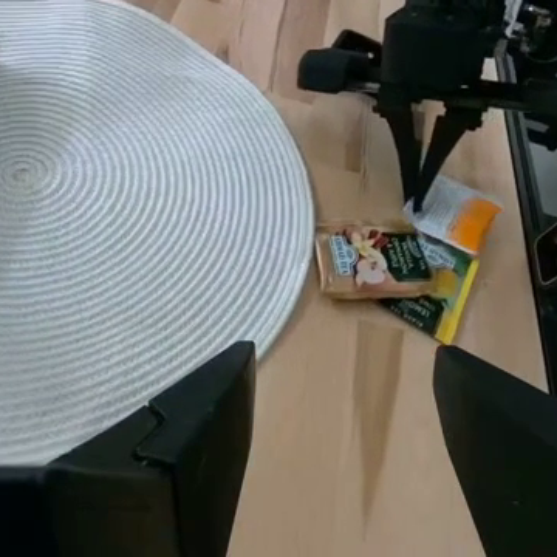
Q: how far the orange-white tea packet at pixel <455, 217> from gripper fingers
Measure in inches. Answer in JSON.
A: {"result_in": 11.6}
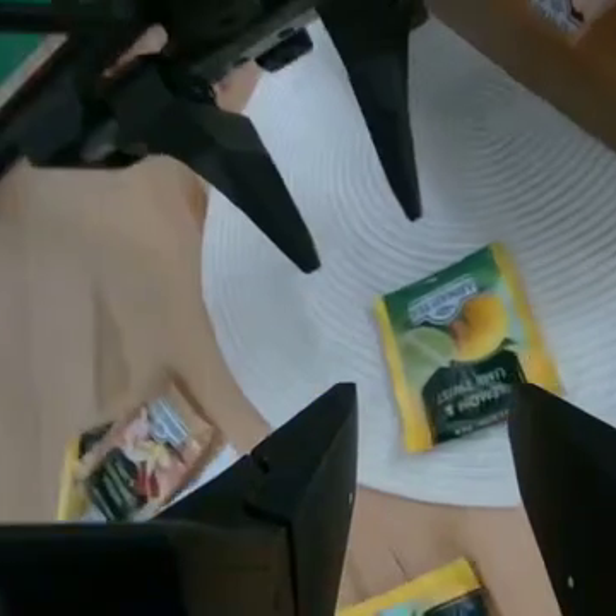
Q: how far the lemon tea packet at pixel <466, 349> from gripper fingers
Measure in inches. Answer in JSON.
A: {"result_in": 4.8}
